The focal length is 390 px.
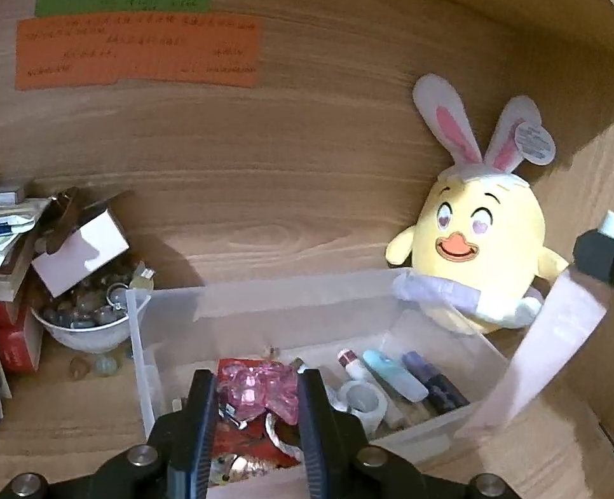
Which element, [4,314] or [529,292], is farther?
[529,292]

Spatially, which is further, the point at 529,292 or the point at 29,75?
the point at 529,292

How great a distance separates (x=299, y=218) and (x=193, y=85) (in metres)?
0.174

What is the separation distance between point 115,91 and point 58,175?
8.7cm

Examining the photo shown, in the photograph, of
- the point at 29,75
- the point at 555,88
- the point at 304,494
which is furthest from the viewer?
the point at 555,88

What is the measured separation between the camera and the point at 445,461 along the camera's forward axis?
0.262 meters

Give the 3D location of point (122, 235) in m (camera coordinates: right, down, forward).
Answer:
(-0.136, -0.012, 0.267)

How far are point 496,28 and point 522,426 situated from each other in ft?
1.444

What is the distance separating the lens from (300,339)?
34.6 centimetres

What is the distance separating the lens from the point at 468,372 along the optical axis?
0.979ft

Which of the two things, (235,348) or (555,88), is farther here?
(555,88)

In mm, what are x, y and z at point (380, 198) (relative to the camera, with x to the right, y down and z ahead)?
(84, -59, 439)

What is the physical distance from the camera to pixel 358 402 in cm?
27.7

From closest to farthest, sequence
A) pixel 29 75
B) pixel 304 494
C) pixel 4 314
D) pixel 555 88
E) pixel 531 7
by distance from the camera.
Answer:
pixel 304 494, pixel 4 314, pixel 29 75, pixel 531 7, pixel 555 88

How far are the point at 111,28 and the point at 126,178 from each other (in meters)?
0.135

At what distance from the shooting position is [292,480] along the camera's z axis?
16.1cm

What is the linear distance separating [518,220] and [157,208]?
1.139 ft

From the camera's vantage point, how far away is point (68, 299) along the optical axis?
25.8 centimetres

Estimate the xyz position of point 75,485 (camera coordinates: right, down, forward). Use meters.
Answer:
(-0.049, 0.051, 0.063)

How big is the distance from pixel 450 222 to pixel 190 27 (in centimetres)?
30.3

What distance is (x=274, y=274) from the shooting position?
0.426 m

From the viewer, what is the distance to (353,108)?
14.66 inches

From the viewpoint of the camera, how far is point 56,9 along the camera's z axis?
0.713 ft
